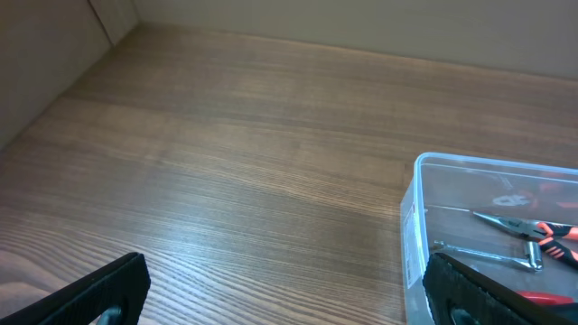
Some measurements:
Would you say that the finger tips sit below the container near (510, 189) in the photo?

yep

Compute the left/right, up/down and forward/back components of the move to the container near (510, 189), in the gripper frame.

right 27.2 cm, down 11.3 cm and forward 23.6 cm

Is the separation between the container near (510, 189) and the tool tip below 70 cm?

yep

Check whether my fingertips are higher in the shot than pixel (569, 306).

yep

